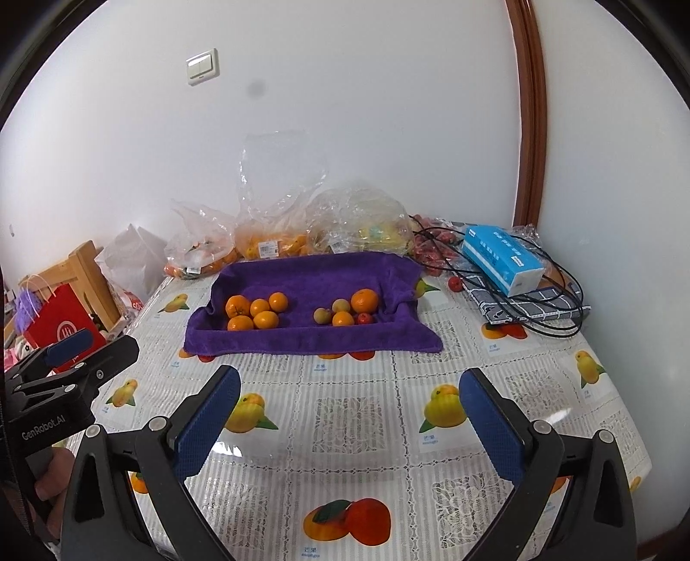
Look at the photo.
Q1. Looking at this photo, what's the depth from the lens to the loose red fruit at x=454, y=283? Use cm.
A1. 44.1

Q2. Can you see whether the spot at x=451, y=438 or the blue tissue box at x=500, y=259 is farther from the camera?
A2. blue tissue box at x=500, y=259

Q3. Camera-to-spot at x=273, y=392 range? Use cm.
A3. 31.5

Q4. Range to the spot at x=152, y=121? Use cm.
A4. 46.1

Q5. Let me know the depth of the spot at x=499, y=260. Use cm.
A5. 40.3

